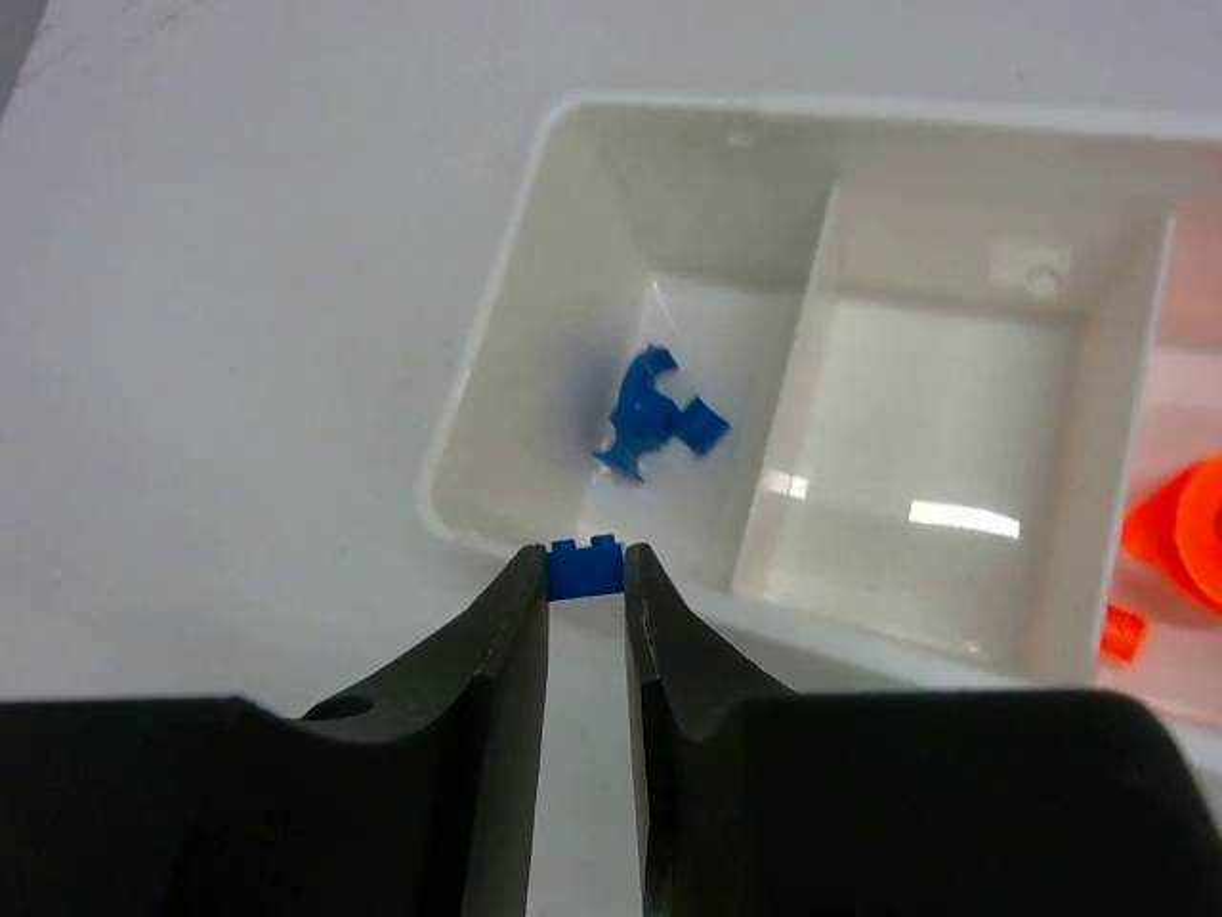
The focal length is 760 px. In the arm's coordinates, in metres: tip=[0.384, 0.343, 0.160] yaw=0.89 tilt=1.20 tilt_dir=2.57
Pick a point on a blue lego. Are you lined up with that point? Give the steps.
Blue lego: pixel (587, 566)
Spot straight below the gripper: (588, 561)
Error right in the picture ≈ 0.001 m
Error up in the picture ≈ -0.002 m
Picture right, in the arm's axes = (cos(yaw), sin(yaw)) = (cos(0.89), sin(0.89)) = (0.629, 0.777)
Picture up, in the arm's axes = (-sin(yaw), cos(yaw)) = (-0.777, 0.629)
Move = error right × picture right + error up × picture up = 0.001 × (0.629, 0.777) + (-0.002) × (-0.777, 0.629) = (0.002, 0.000) m
Goal = tip + move = (0.384, 0.343) + (0.002, 0.000) = (0.386, 0.343) m
Length of the move = √(0.002² + 0.000²) = 0.002 m
Lined up (within 0.02 m)? 0.002 < 0.02, so yes
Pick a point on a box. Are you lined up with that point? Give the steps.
Box: pixel (716, 316)
Spot straight below the gripper: (588, 561)
Error right in the picture ≈ 0.010 m
Error up in the picture ≈ 0.119 m
Picture right, in the arm's axes = (cos(yaw), sin(yaw)) = (cos(0.89), sin(0.89)) = (0.629, 0.777)
Picture up, in the arm's axes = (-sin(yaw), cos(yaw)) = (-0.777, 0.629)
Move = error right × picture right + error up × picture up = 0.010 × (0.629, 0.777) + 0.119 × (-0.777, 0.629) = (-0.086, 0.083) m
Goal = tip + move = (0.384, 0.343) + (-0.086, 0.083) = (0.298, 0.426) m
Length of the move = √((-0.086)² + 0.083²) = 0.120 m
Lined up (within 0.02 m)? 0.120 ≥ 0.02, so no
